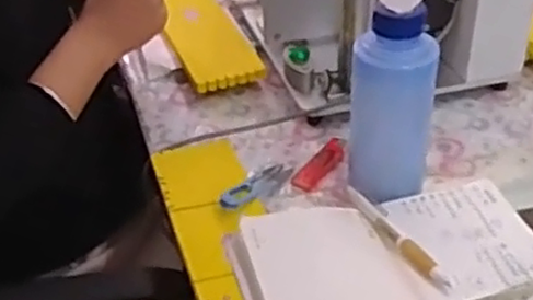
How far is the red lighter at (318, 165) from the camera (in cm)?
73.5
